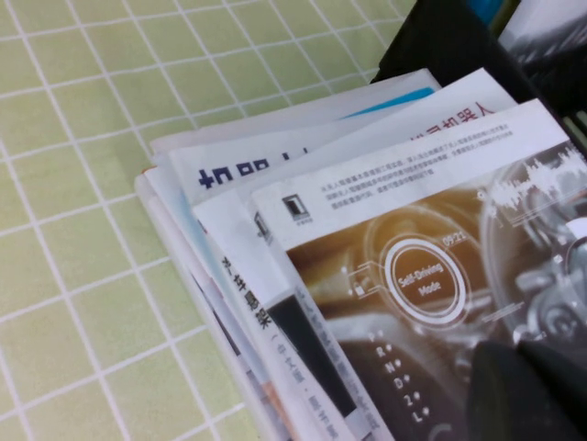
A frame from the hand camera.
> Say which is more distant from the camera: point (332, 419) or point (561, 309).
point (561, 309)
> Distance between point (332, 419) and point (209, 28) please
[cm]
approximately 33.7 centimeters
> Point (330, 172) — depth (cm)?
approximately 24.8 centimeters
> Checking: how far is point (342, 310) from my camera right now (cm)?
approximately 21.9 centimeters
